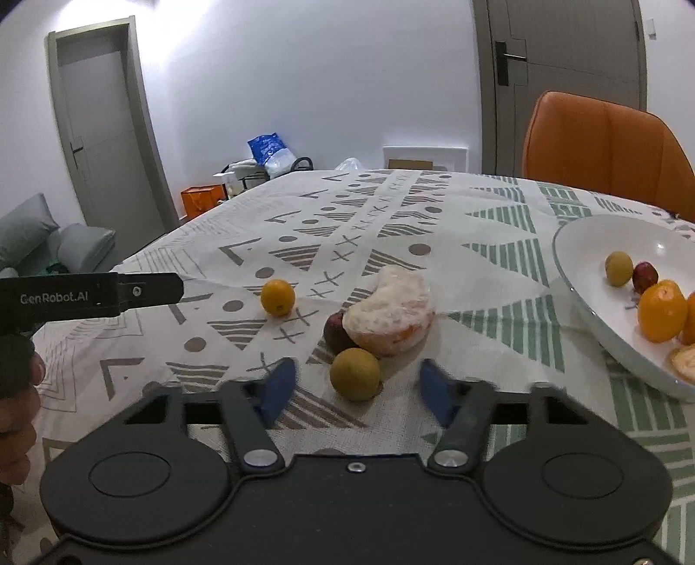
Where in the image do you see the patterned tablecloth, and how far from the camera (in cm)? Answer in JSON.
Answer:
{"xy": [435, 217], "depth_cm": 31.8}

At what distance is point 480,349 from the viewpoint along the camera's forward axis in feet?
0.571

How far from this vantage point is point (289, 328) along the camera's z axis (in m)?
0.213

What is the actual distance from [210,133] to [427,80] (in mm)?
1590

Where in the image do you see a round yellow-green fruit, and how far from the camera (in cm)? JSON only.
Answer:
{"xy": [355, 373], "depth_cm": 14.9}

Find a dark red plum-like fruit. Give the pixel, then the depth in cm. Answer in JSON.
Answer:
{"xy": [335, 333], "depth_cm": 18.0}

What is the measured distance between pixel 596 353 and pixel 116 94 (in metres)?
2.971

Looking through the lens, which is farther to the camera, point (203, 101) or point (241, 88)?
point (203, 101)

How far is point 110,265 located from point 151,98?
1.616 m

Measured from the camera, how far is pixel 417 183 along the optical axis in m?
0.431

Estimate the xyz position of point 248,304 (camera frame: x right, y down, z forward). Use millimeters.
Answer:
(-84, 13, 241)

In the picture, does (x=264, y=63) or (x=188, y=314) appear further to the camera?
(x=264, y=63)

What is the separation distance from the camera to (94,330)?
0.227 metres

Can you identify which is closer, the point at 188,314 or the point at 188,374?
the point at 188,374

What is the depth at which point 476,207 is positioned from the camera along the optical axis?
0.330 m

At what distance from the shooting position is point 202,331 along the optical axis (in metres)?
0.218

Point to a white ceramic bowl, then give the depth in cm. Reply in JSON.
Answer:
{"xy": [578, 244], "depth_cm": 20.5}

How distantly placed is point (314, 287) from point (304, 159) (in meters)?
1.746

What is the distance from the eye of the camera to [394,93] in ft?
4.768

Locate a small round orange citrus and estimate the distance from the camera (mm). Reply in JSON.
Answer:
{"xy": [278, 297], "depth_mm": 216}

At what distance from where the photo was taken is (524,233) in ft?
0.910

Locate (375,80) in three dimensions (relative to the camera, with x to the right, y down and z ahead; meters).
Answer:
(0.100, -1.076, 1.442)
